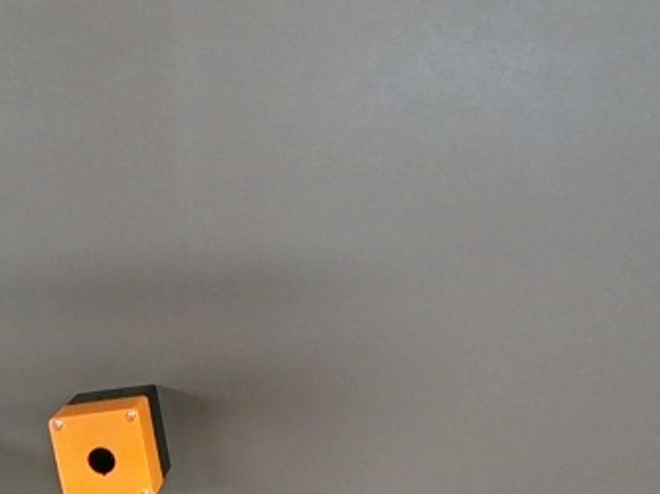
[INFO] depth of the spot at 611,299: 63.3 centimeters.
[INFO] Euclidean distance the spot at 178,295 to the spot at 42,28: 24.0 centimeters.
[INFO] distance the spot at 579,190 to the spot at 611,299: 9.4 centimeters.
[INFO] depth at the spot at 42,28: 60.7 centimeters.
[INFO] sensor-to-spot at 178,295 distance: 63.5 centimeters.
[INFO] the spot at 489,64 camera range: 60.9 centimeters.
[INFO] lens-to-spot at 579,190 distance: 62.1 centimeters.
